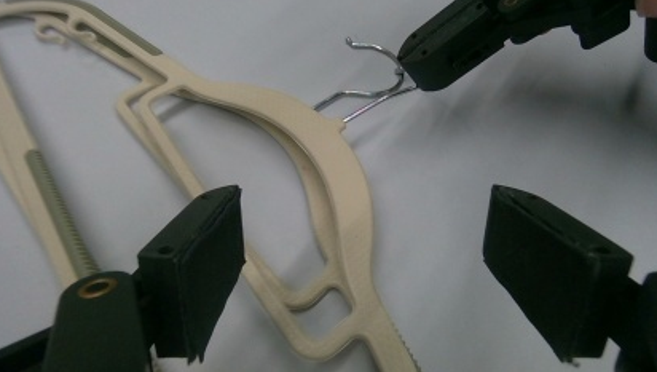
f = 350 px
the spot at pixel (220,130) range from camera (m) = 0.184
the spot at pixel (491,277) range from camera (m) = 0.151
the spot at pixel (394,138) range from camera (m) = 0.189
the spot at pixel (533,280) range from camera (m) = 0.081
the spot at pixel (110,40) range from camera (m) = 0.212
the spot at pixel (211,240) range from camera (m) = 0.077
